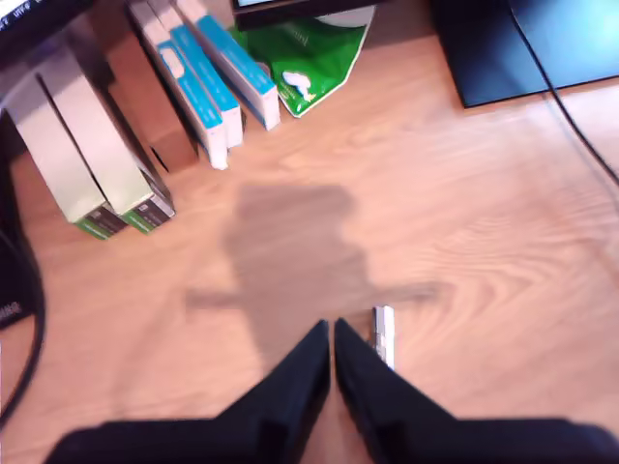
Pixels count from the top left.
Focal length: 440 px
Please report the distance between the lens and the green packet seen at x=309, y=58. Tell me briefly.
Its depth is about 0.414 meters.
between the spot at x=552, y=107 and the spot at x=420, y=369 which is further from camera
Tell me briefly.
The spot at x=552, y=107.
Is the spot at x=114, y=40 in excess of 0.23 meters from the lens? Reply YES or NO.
YES
